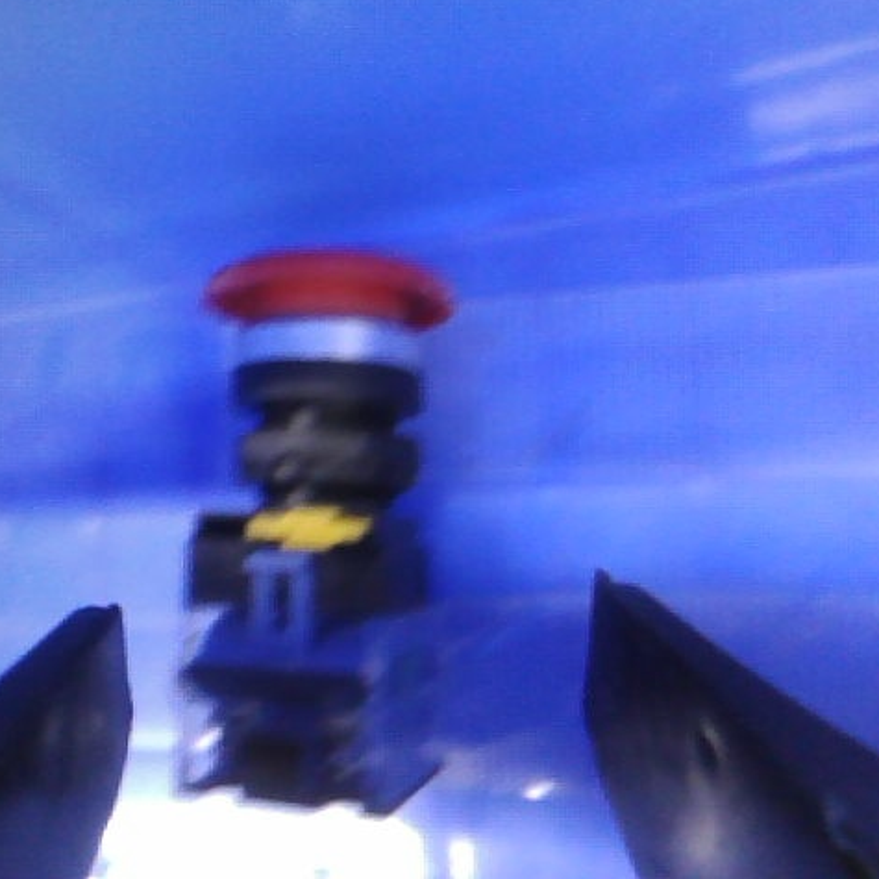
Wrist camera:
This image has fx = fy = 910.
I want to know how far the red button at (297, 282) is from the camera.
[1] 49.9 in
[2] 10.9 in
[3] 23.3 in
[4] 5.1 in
4
